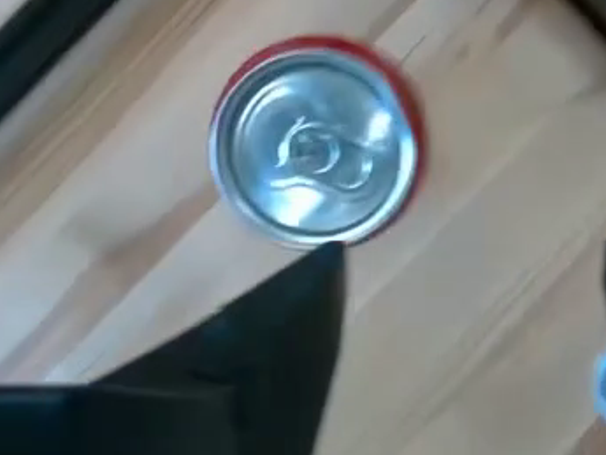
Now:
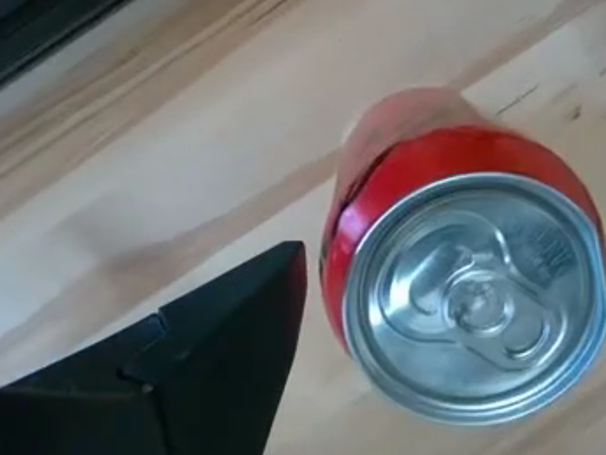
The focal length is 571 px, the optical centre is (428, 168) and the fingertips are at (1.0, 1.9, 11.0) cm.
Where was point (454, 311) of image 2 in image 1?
[294, 161]
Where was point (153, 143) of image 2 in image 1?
[123, 147]
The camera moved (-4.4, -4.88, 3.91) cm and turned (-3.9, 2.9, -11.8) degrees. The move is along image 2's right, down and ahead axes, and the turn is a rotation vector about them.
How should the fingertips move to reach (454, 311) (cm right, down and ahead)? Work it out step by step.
In image 1: (294, 161)
Lens distortion: small
With the camera's turn undone = (294, 161) rotated by (3.9, -2.9, 11.8) degrees = (271, 91)
Shift in y = 91 - 311 = -220 px
Pixels from centre = 91 - 168 = -77 px
Depth = (focal length * move down - pixels from centre * move ahead) / shift = (571 * (-4.88) - (-77) * 3.91) / (-220) = (-2786.48 - (-301.07)) / (-220) = -2485.41 / (-220) = 11.3 cm
Right of the camera = (x - centre x) * depth / focal length = (454 - 428) * 11.3 / 571 = 0.5 cm
Down from the camera = (y - centre y) * depth / focal length = (311 - 168) * 11.3 / 571 = 2.8 cm
From the fingertips = (right, down, depth) - fingertips = (0.5, 2.8, 11.3) - (1.0, 1.9, 11.0) = (-0.5, 0.9, 0.3) cm
Would closing now pinch that exact spot? yes
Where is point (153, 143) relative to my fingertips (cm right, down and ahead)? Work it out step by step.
In image 1: (123, 147)
Lens distortion: small
With the camera's turn undone = (123, 147) rotated by (3.9, -2.9, 11.8) degrees = (97, 40)
Shift in y = 40 - 143 = -103 px
Pixels from centre = 40 - 168 = -128 px
Depth = (focal length * move down - pixels from centre * move ahead) / shift = (571 * (-4.88) - (-128) * 3.91) / (-103) = (-2786.48 - (-500.48)) / (-103) = -2286 / (-103) = 22.2 cm
Right of the camera = (x - centre x) * depth / focal length = (153 - 428) * 22.2 / 571 = -10.7 cm
Down from the camera = (y - centre y) * depth / focal length = (143 - 168) * 22.2 / 571 = -1.0 cm
From the fingertips = (right, down, depth) - fingertips = (-10.7, -1.0, 22.2) - (1.0, 1.9, 11.0) = (-11.7, -2.9, 11.2) cm
Would closing now pinch that exact spot? no
